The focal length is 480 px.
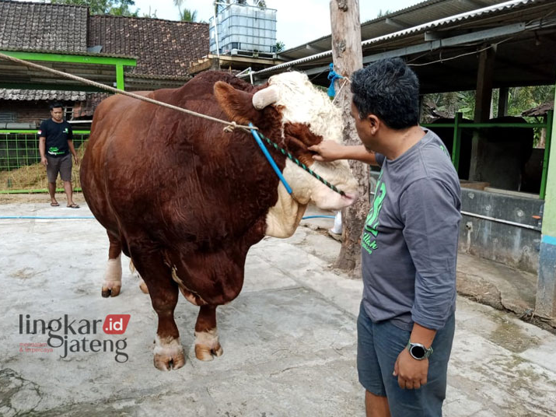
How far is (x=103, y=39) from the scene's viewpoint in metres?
19.4

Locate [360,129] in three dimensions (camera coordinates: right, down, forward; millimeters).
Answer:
(282, -270, 1632)

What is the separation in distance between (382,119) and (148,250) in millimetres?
1701

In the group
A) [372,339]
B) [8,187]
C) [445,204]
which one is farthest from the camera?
[8,187]

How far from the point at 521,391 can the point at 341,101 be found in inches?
110

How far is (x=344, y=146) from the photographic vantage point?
2.21 metres

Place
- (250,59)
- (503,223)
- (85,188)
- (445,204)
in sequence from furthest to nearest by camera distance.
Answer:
1. (250,59)
2. (503,223)
3. (85,188)
4. (445,204)

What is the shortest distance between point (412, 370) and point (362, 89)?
904 mm

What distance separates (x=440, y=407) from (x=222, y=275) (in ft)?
4.62

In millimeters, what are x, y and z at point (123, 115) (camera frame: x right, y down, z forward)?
(-983, -591, 3046)

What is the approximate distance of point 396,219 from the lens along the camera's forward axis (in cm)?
154

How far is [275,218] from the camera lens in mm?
2500

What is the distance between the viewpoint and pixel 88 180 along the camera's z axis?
3491 mm

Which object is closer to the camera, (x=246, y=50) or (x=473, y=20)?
(x=473, y=20)

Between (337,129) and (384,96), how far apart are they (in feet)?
2.66

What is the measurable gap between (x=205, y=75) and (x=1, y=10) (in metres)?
19.7

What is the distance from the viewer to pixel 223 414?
247 centimetres

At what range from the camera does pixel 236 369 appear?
2938mm

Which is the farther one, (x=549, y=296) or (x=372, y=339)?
(x=549, y=296)

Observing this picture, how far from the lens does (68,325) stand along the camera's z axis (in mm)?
3485

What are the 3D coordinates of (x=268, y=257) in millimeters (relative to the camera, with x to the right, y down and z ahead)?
(-107, 560, 5501)

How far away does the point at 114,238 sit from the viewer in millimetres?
4125

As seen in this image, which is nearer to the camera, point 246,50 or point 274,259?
point 274,259
